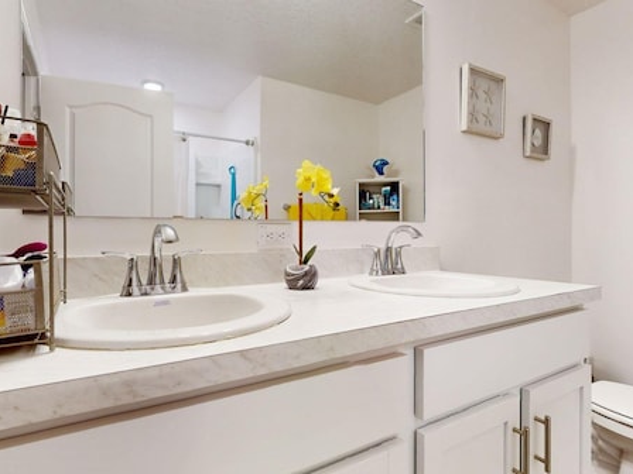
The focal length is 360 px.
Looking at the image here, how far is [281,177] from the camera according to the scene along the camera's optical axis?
43.6 inches

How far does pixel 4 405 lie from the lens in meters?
0.33

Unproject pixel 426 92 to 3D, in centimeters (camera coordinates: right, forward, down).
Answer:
(42, 144, -57)

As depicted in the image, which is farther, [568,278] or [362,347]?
[568,278]

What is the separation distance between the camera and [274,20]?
110 cm

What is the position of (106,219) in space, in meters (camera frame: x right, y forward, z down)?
(-0.53, 0.86, -0.04)

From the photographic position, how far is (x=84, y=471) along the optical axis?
1.22 feet

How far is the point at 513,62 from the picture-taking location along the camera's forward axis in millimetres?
1759

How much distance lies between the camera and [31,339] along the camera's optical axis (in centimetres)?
44

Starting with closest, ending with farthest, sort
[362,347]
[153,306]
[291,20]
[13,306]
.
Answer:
[13,306] → [362,347] → [153,306] → [291,20]

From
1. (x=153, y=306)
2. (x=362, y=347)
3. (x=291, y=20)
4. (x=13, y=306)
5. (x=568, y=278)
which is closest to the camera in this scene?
(x=13, y=306)

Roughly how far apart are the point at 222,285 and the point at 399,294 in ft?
1.53

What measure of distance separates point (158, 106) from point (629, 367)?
2311 millimetres

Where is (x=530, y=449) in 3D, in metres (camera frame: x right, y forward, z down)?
(0.49, 0.86, 0.49)

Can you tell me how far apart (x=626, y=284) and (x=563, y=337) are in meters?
1.22

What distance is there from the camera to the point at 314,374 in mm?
539

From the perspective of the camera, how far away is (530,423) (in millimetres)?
851

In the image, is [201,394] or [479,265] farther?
[479,265]

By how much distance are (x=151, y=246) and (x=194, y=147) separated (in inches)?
12.2

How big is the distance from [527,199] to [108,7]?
1.87 metres

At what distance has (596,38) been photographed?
194cm

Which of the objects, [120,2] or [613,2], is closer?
[120,2]

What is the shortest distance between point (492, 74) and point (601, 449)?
160cm
